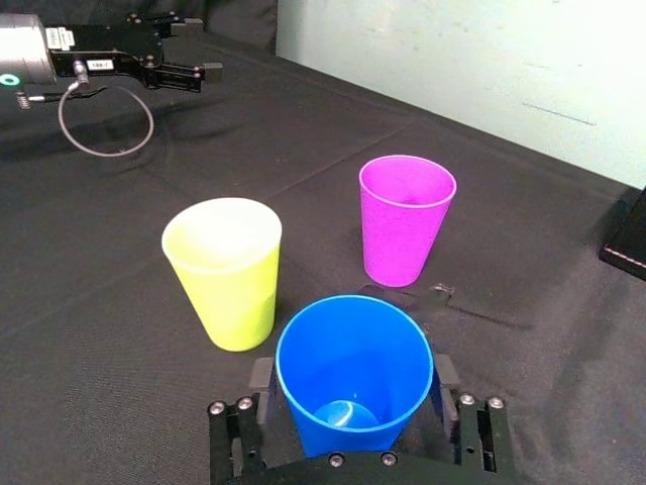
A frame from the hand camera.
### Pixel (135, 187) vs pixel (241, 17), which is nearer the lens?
pixel (135, 187)

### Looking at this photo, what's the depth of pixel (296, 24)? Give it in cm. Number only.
103.0

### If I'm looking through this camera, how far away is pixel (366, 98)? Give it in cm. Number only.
57.8

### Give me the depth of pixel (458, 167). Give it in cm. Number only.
43.7

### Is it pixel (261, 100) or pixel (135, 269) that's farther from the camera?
pixel (261, 100)

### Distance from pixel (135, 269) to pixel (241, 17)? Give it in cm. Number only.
76.1

